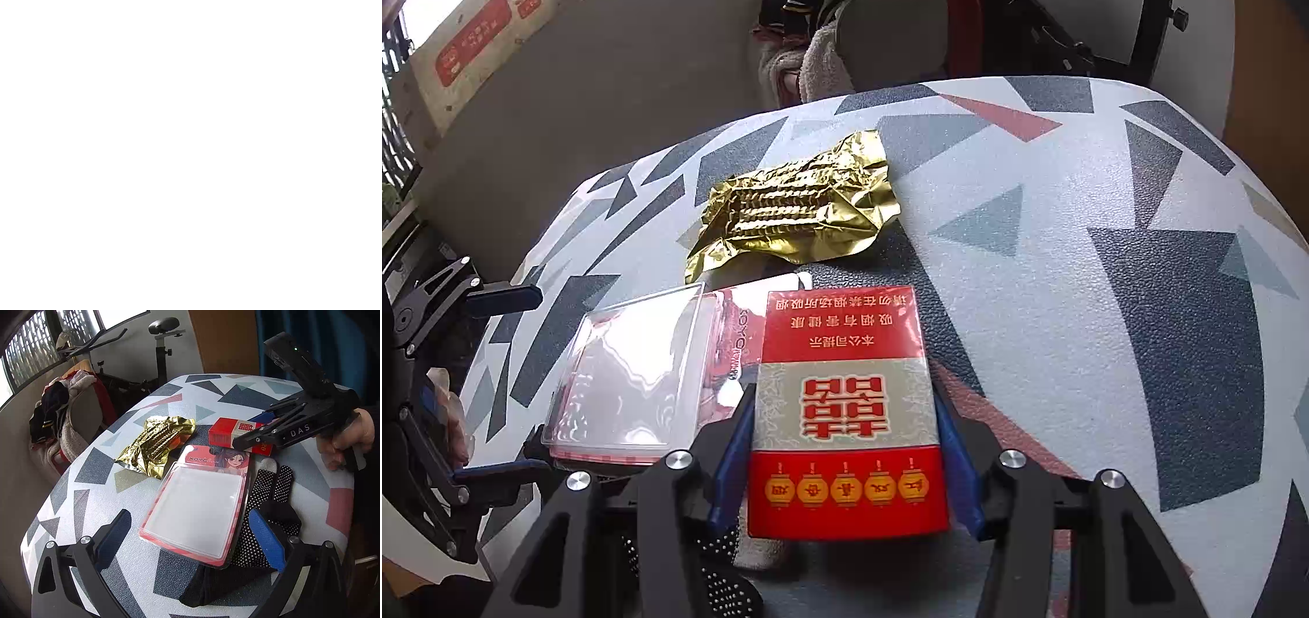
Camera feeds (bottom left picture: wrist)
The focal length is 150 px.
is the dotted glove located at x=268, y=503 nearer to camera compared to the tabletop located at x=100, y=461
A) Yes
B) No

A)

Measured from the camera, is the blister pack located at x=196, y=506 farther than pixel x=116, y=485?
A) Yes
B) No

B)

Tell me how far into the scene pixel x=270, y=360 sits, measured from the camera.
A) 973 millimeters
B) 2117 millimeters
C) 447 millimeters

C)

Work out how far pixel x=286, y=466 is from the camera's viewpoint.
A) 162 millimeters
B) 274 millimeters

A)

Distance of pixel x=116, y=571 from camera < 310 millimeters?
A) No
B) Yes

B)

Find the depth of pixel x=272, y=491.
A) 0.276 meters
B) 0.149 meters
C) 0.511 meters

B)

